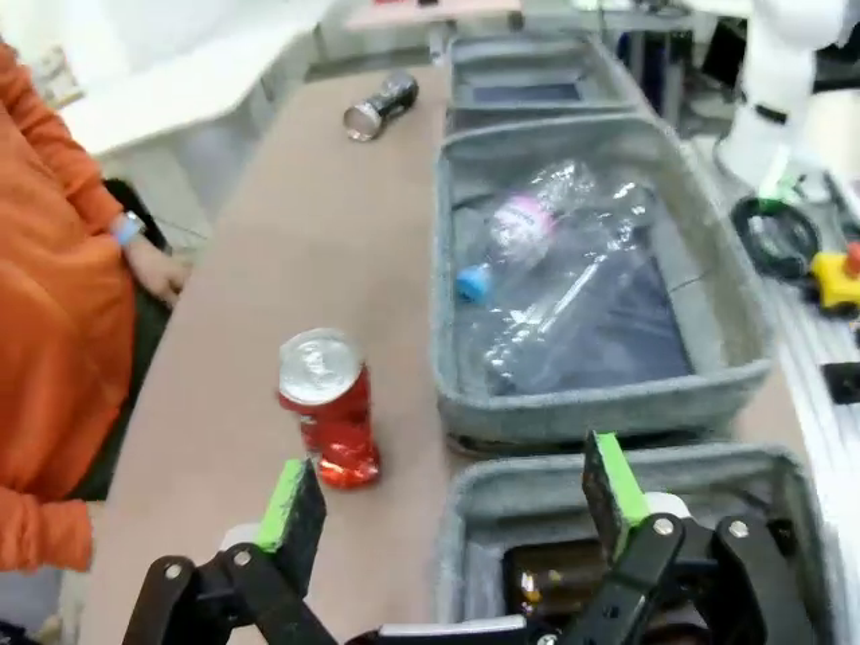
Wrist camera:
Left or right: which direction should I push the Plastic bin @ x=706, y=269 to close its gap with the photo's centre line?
Left
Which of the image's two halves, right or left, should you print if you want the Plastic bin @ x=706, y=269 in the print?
Right
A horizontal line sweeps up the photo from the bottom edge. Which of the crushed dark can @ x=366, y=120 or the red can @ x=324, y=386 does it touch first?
The red can
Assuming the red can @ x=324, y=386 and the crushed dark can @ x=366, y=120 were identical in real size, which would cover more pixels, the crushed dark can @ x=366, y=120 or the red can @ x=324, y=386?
The red can
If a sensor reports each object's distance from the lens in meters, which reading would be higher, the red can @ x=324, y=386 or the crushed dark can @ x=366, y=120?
The crushed dark can
